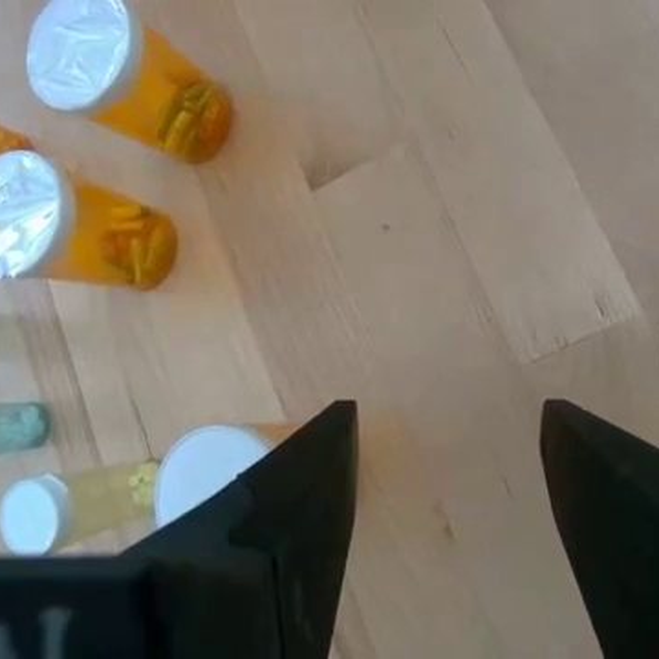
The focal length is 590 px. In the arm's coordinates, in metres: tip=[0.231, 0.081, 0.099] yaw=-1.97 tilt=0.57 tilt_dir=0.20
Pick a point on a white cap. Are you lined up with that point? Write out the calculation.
White cap: pixel (85, 48)
Where the gripper would land: (537, 413)
Offset right in the image ≈ -0.135 m
Offset up in the image ≈ 0.121 m
Image right, in the arm's axes = (cos(yaw), sin(yaw)) = (cos(-1.97), sin(-1.97)) = (-0.389, -0.921)
Image up, in the arm's axes = (-sin(yaw), cos(yaw)) = (0.921, -0.389)
Move = offset right · image right + offset up · image up = -0.135 · (-0.389, -0.921) + 0.121 · (0.921, -0.389) = (0.164, 0.077) m
Target = tip + move = (0.231, 0.081) + (0.164, 0.077) = (0.395, 0.158) m
Length of the move = √(0.164² + 0.077²) = 0.181 m
Lined up (within 0.02 m)? 0.181 ≥ 0.02, so no
